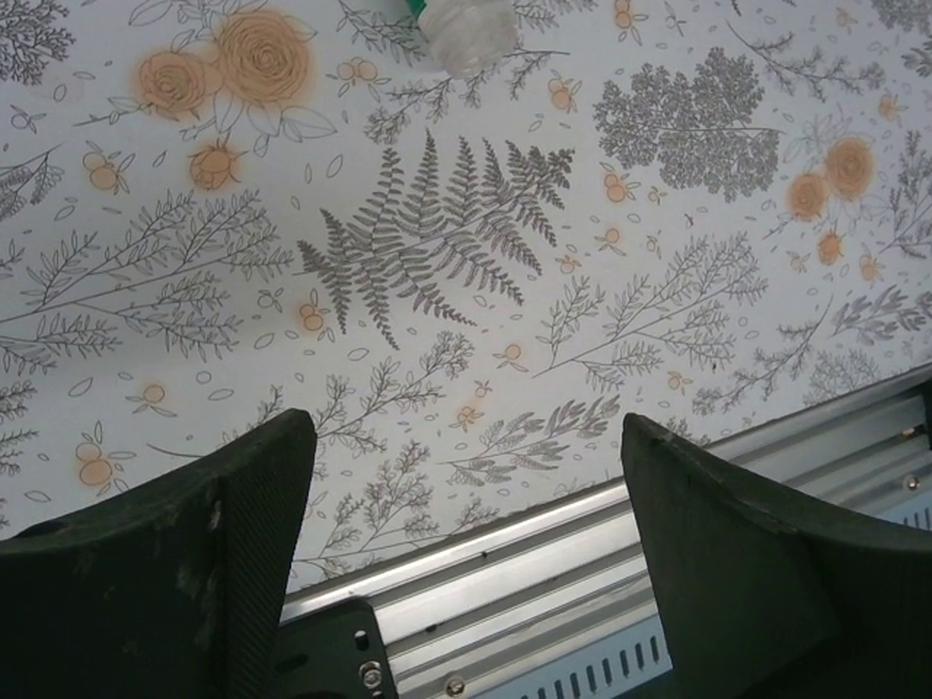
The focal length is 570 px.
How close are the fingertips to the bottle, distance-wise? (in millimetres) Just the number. 185
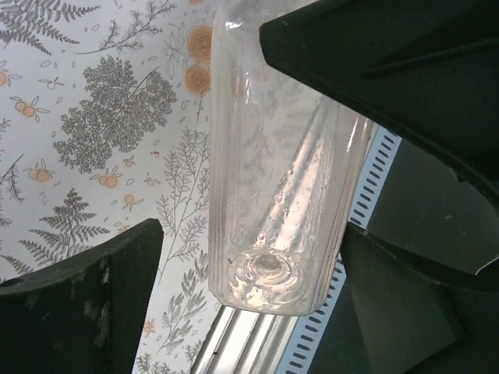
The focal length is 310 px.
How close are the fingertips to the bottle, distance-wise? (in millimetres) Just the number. 29
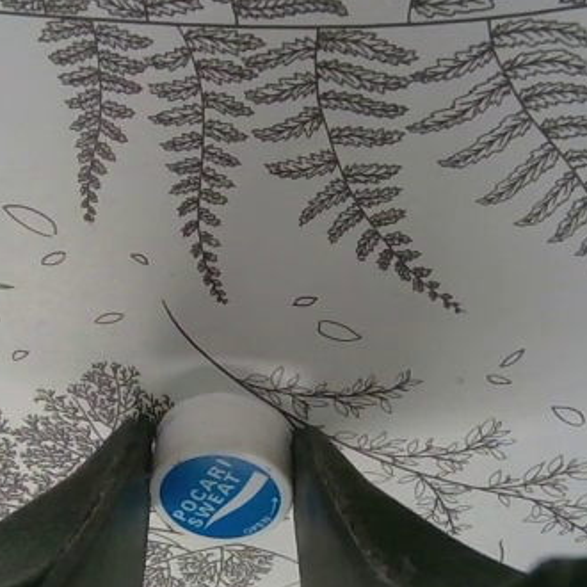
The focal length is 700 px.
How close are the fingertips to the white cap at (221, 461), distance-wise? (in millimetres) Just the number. 13
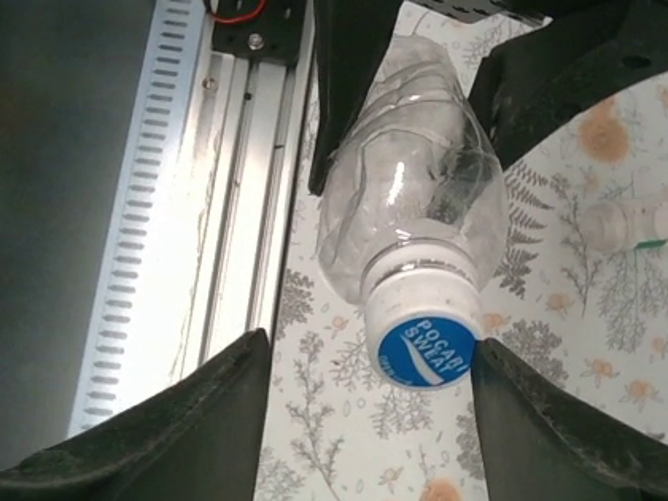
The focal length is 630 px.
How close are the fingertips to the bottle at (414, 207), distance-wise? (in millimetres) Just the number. 45
